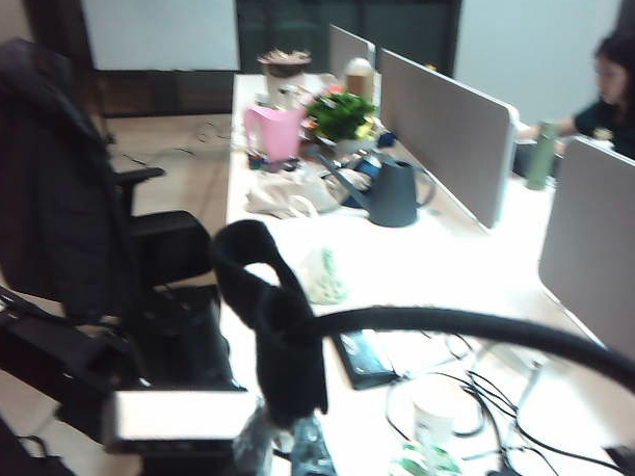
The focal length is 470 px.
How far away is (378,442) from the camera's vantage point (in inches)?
27.57

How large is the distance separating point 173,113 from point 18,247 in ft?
11.640

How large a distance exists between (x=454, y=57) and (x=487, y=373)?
3.726m

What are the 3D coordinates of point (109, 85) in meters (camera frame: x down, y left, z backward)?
(-1.435, 1.956, -4.503)

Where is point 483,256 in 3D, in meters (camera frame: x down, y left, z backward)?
(0.046, -0.417, -1.180)

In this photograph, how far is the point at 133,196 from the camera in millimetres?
2082

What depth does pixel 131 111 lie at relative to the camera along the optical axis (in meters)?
4.634

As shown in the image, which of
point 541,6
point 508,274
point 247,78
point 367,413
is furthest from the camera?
point 541,6

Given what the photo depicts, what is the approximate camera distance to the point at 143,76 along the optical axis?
452.5 centimetres

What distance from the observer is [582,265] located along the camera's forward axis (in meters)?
0.889

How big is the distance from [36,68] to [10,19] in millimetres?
3548

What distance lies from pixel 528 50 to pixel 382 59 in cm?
245.6

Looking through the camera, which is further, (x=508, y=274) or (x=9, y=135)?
(x=9, y=135)

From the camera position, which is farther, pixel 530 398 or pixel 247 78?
pixel 247 78

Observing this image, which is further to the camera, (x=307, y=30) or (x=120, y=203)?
(x=307, y=30)

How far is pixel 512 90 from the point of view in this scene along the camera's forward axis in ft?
13.297

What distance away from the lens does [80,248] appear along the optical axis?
1.483 meters

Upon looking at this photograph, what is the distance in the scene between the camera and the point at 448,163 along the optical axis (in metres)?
1.491

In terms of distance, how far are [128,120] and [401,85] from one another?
12.434ft

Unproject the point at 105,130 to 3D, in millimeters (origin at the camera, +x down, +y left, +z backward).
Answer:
(-1024, 2015, -4552)

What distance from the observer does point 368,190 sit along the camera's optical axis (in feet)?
4.642

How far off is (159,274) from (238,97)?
1.406 metres

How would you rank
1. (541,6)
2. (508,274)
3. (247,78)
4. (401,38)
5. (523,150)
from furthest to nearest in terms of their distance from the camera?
(401,38)
(541,6)
(247,78)
(523,150)
(508,274)
